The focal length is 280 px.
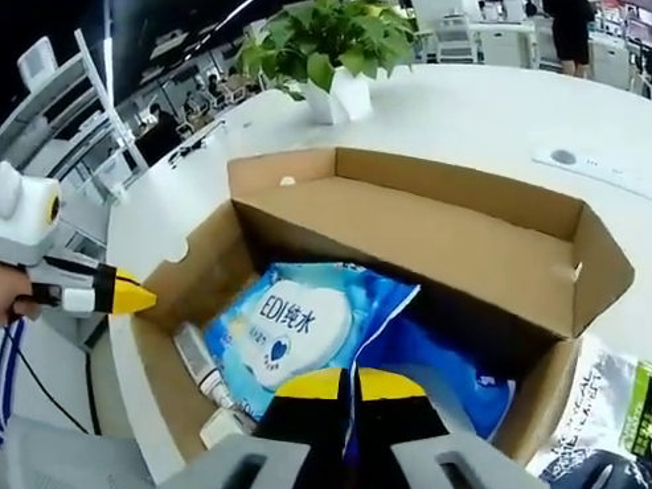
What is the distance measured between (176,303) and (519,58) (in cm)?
313.7

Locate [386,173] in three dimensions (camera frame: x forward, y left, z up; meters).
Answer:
(0.303, -0.068, 0.080)

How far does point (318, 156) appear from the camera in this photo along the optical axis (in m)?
0.339

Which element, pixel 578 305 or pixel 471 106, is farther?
pixel 471 106

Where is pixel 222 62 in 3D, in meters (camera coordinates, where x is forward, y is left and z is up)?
(5.237, 2.529, 4.263)

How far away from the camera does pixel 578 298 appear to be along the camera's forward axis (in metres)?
0.095

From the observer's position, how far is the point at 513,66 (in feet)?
6.140

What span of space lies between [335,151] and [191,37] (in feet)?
22.754

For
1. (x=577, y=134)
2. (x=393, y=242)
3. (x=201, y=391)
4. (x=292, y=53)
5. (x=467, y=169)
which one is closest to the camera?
(x=393, y=242)

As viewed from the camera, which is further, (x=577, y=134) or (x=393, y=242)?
(x=577, y=134)

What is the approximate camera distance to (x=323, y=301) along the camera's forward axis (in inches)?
5.89

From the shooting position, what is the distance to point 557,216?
6.96 inches

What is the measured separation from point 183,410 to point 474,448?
0.576ft

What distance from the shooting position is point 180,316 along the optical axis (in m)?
0.260

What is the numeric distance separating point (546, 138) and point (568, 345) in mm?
392

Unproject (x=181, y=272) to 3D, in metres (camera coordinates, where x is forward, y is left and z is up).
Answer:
(0.255, 0.146, -0.028)

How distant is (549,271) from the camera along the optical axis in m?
0.127

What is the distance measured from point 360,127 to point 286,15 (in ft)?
0.910

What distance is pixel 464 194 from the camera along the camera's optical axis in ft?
0.794

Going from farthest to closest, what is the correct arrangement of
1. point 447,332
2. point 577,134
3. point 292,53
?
point 292,53, point 577,134, point 447,332

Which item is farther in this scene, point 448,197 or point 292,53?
point 292,53

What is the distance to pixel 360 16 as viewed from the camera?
0.373 metres

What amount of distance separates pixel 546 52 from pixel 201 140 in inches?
118.80
